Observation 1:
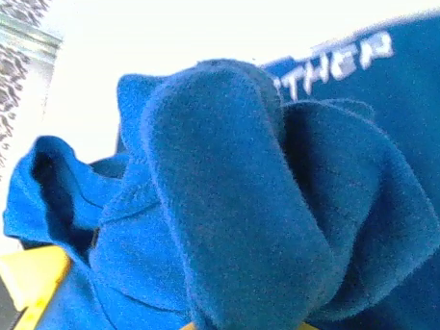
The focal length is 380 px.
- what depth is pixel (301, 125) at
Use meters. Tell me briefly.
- The distance between the lens and pixel (301, 125) is 0.080m.
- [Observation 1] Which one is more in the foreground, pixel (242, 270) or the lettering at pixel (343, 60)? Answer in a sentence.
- Of pixel (242, 270) and the lettering at pixel (343, 60), the one in front from the camera's view is pixel (242, 270).
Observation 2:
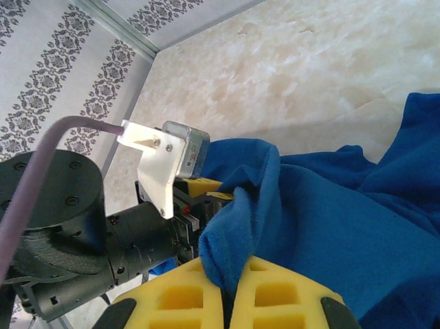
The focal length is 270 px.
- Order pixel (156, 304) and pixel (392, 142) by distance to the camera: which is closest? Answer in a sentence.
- Of pixel (156, 304) and pixel (392, 142), the one in front from the camera's view is pixel (156, 304).
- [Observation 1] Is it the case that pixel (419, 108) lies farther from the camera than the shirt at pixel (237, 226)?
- yes
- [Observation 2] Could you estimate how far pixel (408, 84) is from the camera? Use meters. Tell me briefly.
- From the lens, pixel (408, 84) is about 0.275m away.
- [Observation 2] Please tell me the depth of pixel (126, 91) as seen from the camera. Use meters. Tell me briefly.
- The camera is separated from pixel (126, 91) by 0.816m.
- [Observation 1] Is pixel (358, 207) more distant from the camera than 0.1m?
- no
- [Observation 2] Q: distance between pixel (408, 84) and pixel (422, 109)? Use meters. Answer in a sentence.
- The vector from pixel (408, 84) to pixel (422, 109) has a length of 0.048m.
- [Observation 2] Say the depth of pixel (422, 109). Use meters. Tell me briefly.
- Pixel (422, 109) is at a depth of 0.242m.
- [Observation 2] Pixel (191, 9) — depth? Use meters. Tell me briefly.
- Pixel (191, 9) sits 0.652m from the camera.
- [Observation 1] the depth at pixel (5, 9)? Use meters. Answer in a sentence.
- From where the picture was taken, pixel (5, 9) is about 0.701m away.
